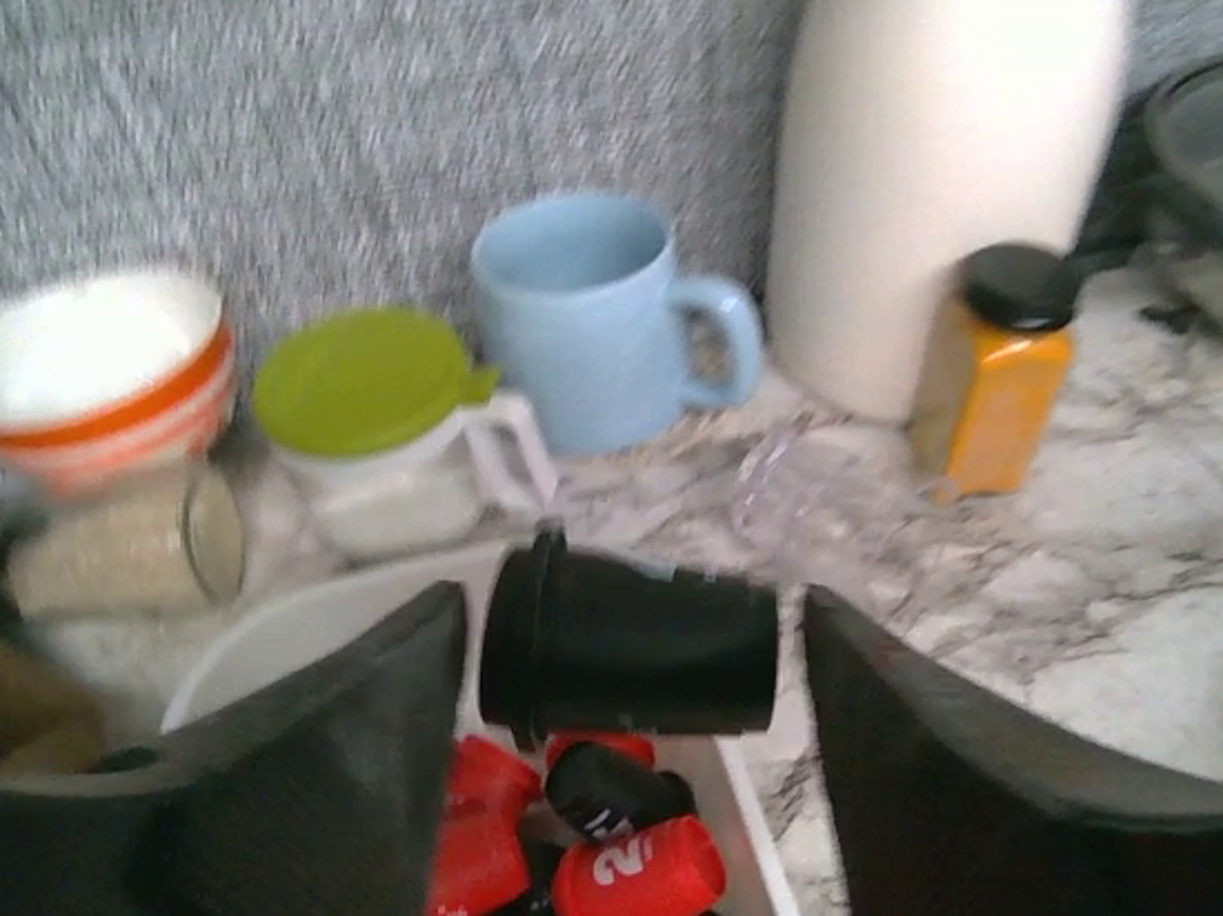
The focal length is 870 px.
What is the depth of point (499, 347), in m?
0.380
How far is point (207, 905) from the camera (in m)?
0.061
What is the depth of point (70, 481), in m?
0.349
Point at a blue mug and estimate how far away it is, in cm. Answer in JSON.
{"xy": [585, 305], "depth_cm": 35.0}
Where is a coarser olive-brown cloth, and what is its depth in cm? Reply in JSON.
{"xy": [7, 717], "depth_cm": 31.4}
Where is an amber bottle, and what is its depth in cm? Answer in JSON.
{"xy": [1001, 339], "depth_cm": 32.8}
